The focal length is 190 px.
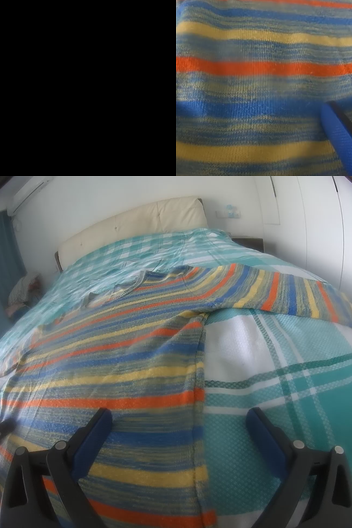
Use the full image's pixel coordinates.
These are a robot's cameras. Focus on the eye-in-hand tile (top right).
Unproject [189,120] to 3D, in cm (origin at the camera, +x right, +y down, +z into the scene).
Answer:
(-3.7, 1.8, 9.1)

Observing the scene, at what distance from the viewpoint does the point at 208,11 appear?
128 mm

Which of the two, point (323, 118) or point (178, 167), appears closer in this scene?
point (178, 167)

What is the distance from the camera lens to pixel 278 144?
0.09 m

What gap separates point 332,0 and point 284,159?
163 mm

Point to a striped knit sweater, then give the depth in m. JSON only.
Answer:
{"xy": [289, 41], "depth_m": 0.132}

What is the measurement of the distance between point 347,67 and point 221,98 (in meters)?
0.09

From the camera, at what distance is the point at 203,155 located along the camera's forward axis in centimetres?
8.4

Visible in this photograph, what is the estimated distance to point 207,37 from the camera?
4.52 inches

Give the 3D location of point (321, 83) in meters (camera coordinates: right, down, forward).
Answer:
(0.036, -0.002, 0.117)

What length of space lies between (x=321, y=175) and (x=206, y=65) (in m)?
0.09

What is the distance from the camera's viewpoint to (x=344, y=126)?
0.08 meters

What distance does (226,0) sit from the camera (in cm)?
14.5

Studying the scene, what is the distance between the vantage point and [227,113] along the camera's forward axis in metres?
0.10

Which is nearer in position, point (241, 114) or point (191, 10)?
point (241, 114)

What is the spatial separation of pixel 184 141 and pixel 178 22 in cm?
8.3

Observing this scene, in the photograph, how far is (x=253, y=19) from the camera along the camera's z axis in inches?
5.42
